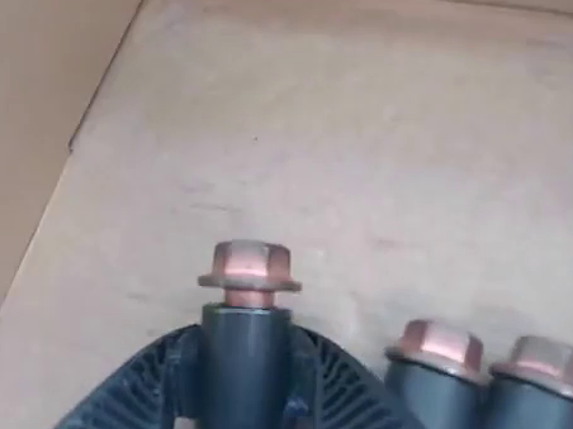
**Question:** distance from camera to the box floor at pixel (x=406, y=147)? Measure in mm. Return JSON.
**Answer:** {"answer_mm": 174}

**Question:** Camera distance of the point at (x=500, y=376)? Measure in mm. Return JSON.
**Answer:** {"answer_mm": 125}

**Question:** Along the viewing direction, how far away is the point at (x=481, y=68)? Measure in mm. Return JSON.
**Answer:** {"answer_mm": 179}

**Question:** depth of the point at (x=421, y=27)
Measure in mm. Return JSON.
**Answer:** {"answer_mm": 189}

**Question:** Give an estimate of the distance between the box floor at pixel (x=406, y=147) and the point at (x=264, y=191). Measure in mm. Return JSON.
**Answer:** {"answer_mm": 46}

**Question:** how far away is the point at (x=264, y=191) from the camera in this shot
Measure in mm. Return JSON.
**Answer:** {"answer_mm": 180}

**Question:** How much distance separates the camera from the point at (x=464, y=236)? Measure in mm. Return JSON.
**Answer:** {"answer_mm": 160}

